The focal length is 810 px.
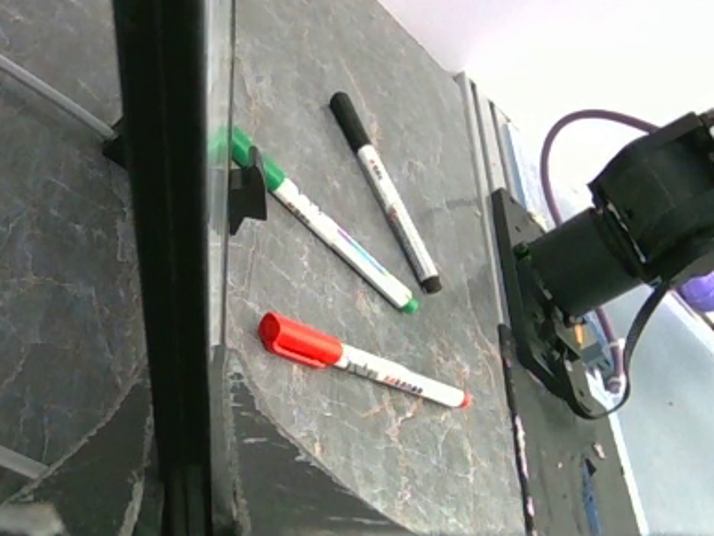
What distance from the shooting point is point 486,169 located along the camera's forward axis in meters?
0.705

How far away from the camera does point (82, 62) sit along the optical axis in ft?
1.068

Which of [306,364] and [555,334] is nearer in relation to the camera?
[306,364]

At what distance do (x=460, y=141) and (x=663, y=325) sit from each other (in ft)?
1.053

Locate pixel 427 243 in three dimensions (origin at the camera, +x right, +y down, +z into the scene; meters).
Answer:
(0.041, -0.015, 0.515)

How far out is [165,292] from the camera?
0.067m

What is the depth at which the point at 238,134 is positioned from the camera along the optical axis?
1.273 ft

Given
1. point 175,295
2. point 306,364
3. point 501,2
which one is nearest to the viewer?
point 175,295

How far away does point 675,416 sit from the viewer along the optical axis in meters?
0.715

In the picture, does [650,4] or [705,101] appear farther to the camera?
[705,101]

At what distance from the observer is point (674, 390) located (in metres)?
0.761

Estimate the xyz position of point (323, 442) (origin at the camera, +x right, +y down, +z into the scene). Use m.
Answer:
(-0.014, 0.068, 0.318)

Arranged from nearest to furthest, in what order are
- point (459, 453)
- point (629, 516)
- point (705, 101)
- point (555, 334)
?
point (459, 453), point (629, 516), point (555, 334), point (705, 101)

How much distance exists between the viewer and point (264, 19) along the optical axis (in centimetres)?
51.1

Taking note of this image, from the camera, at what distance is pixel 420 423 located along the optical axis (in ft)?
1.262

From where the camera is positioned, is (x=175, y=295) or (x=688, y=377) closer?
(x=175, y=295)

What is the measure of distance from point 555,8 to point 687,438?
15.82 inches

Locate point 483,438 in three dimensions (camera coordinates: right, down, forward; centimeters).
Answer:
(6.1, 8.7, 42.8)

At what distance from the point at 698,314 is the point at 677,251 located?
51.2 centimetres

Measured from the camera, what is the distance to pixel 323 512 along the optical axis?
0.258ft

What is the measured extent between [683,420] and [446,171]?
30.1 cm

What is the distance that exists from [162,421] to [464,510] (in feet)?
1.037

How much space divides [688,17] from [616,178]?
338 mm
